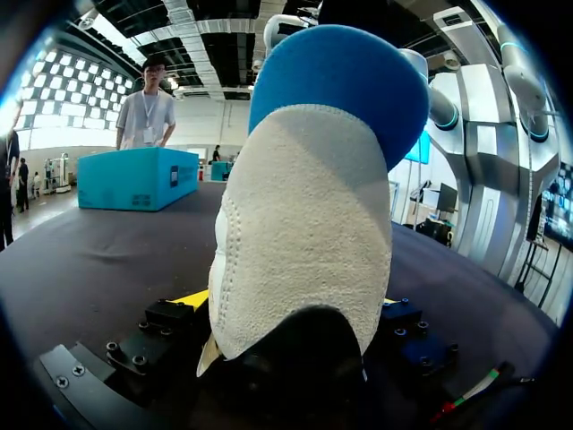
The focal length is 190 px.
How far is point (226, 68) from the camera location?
153.85 inches

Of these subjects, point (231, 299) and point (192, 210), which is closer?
point (231, 299)

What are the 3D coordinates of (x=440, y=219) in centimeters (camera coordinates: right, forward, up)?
(216.7, 199.3, -0.7)

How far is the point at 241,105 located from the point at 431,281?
720.5 cm

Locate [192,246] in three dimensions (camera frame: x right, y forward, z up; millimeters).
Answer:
(-121, 224, -36)

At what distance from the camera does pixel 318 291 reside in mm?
49

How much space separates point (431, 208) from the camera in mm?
2158

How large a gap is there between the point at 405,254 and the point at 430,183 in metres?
2.992

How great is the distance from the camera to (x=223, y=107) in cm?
564.4

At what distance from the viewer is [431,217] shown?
2003mm

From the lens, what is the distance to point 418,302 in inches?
5.84

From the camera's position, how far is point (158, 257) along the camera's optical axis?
0.181m

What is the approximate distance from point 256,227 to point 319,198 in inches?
0.75

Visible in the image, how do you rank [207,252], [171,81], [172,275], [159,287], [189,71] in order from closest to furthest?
[159,287]
[172,275]
[207,252]
[189,71]
[171,81]

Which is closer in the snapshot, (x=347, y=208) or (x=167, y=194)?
(x=347, y=208)

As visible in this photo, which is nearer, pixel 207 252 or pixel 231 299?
pixel 231 299

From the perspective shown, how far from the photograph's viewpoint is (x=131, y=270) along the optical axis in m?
0.144

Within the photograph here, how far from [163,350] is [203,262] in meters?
0.160

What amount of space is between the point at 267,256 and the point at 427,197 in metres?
3.170

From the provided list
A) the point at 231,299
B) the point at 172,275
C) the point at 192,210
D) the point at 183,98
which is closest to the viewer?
the point at 231,299

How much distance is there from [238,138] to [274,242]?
6.859m

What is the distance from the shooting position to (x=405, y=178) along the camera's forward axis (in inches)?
108.88

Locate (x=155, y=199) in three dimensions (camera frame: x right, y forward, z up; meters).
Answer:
(-0.275, 0.333, 0.043)
